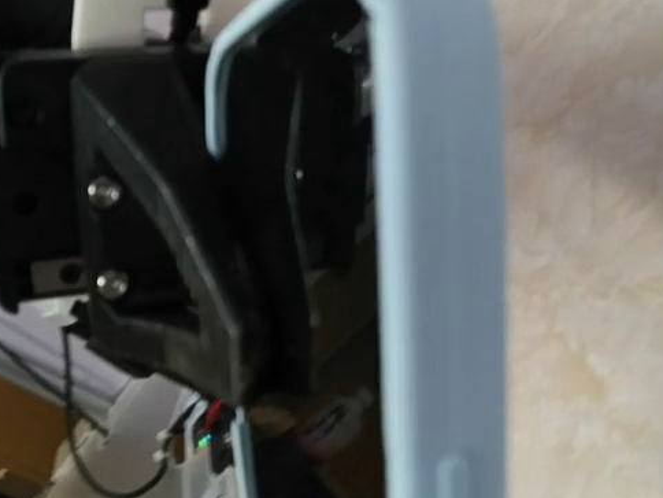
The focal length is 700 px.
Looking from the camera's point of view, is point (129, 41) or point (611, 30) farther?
point (611, 30)

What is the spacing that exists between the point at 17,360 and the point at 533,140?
59.9 cm

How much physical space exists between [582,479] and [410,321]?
0.246 m

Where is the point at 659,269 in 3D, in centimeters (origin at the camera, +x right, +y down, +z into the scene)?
(14.3, 0.9, 28.7)

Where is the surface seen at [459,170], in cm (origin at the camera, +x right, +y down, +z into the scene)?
(1.0, -0.6, 5.5)

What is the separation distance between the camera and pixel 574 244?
0.340 metres

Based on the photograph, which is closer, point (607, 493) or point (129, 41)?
point (129, 41)

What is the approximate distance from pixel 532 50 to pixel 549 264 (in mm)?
192

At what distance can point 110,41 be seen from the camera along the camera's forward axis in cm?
16.2

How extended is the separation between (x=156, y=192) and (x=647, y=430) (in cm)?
22.1

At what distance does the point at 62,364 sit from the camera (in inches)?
31.44

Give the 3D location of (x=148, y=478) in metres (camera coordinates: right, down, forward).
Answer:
(-0.169, 0.212, 0.620)

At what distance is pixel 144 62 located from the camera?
13.8 centimetres

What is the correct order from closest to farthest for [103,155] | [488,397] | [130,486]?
[488,397]
[103,155]
[130,486]

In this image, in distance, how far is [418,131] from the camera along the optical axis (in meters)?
0.054

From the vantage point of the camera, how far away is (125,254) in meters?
0.144

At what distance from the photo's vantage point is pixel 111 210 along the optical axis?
139 millimetres

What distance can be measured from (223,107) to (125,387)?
2.505ft

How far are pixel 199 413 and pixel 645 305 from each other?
42.5cm

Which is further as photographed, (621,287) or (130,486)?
(130,486)

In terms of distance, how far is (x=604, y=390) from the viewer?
0.921ft

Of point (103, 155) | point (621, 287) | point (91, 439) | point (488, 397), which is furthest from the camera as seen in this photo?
point (91, 439)

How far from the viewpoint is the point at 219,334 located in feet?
0.332
